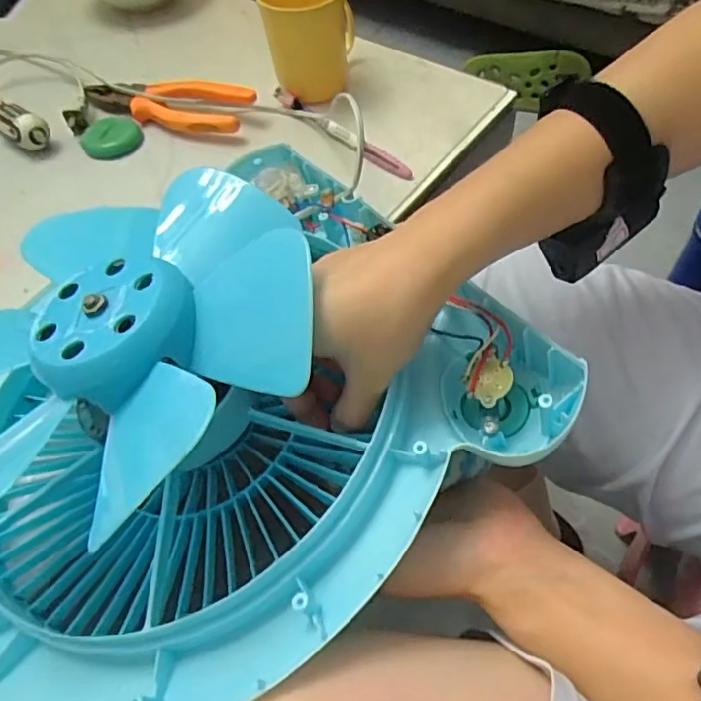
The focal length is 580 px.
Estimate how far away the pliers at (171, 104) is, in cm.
60.1
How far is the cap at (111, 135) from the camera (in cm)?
58.6
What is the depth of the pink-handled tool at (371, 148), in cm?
57.2
